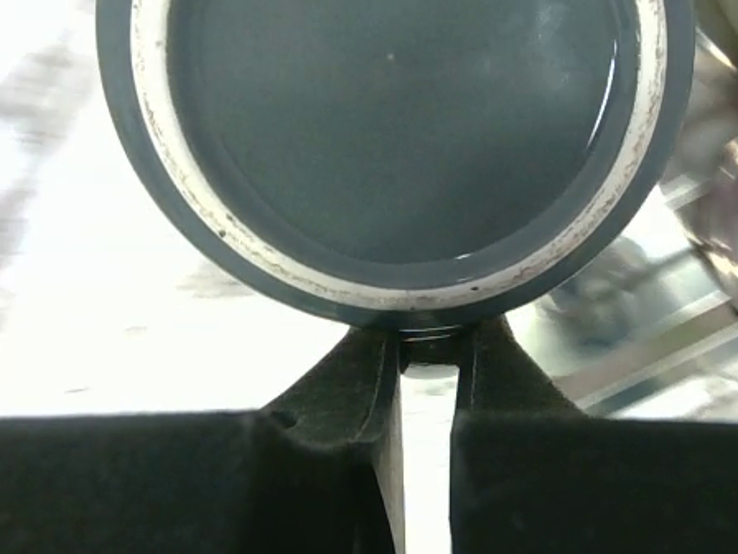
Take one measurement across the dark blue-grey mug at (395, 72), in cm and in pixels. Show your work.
Real span ≈ 8.6 cm
Edges: (101, 72), (691, 72)
Apparent span = 691 − 101 = 590 px
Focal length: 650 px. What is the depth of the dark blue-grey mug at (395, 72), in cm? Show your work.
Distance from the camera = focal length × real span ÷ apparent span = 650 × 8.6 ÷ 590 = 9.5 cm
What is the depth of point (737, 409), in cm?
26.5
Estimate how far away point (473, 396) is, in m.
0.08
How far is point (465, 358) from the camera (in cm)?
10.1
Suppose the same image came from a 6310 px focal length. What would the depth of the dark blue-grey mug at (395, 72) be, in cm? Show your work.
Distance from the camera = focal length × real span ÷ apparent span = 6310 × 8.6 ÷ 590 = 92.0 cm
